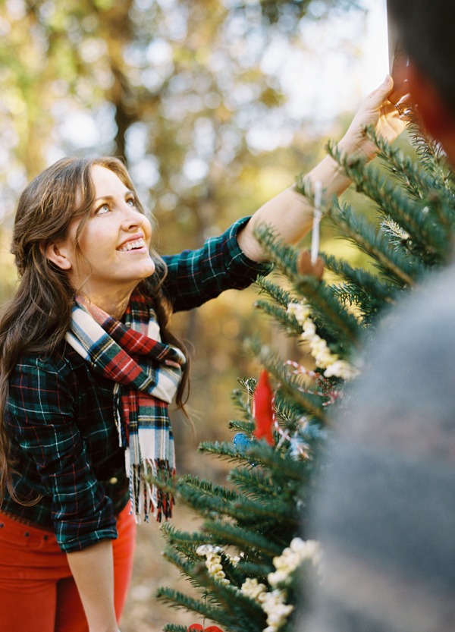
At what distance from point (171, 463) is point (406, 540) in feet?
3.22

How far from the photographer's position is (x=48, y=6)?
4.57m

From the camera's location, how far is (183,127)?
586cm

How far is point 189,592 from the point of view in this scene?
3.45 m

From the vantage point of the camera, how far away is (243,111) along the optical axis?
5805 millimetres

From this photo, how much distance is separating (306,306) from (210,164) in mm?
5752

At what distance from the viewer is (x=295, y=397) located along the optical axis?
579 millimetres

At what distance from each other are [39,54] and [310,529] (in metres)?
5.11

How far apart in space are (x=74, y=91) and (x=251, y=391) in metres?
4.87

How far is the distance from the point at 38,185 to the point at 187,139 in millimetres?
4898

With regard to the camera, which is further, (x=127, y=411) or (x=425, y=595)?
(x=127, y=411)

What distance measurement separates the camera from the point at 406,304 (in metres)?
0.54

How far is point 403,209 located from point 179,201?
19.6 ft

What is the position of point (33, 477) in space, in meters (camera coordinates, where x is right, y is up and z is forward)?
(-0.49, -0.41, 1.31)

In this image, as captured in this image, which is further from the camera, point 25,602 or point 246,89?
point 246,89

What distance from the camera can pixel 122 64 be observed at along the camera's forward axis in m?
5.15

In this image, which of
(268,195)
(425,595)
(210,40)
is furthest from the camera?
(268,195)

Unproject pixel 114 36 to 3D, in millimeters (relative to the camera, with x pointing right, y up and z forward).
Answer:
(-1092, 2714, 5016)

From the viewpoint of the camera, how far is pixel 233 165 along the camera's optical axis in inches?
257

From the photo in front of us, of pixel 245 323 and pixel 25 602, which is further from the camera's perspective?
pixel 245 323

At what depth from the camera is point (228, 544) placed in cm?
66

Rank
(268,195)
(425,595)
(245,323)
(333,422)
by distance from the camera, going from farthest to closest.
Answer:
1. (245,323)
2. (268,195)
3. (333,422)
4. (425,595)

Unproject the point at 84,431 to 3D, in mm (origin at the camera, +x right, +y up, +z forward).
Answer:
(-353, -285, 1278)
